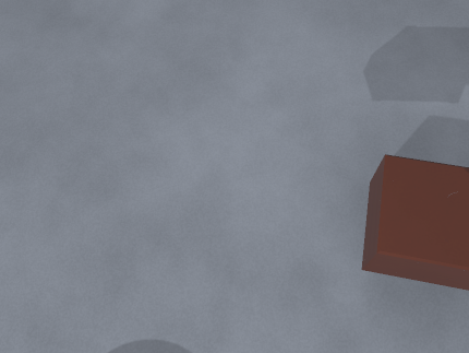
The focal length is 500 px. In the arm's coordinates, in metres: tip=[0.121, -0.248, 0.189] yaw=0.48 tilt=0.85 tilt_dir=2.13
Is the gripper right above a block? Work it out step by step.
Block: pixel (458, 227)
Going straight down, the gripper lands at: (266, 334)
Offset right in the image ≈ 0.063 m
Offset up in the image ≈ 0.028 m
Image right, in the arm's axes = (cos(yaw), sin(yaw)) = (cos(0.48), sin(0.48)) = (0.887, 0.462)
Image up, in the arm's axes = (-sin(yaw), cos(yaw)) = (-0.462, 0.887)
Move = offset right × image right + offset up × image up = 0.063 × (0.887, 0.462) + 0.028 × (-0.462, 0.887) = (0.043, 0.054) m
Goal = tip + move = (0.121, -0.248) + (0.043, 0.054) = (0.164, -0.194) m
Length of the move = √(0.043² + 0.054²) = 0.069 m
Lined up (within 0.02 m)? 0.069 ≥ 0.02, so no
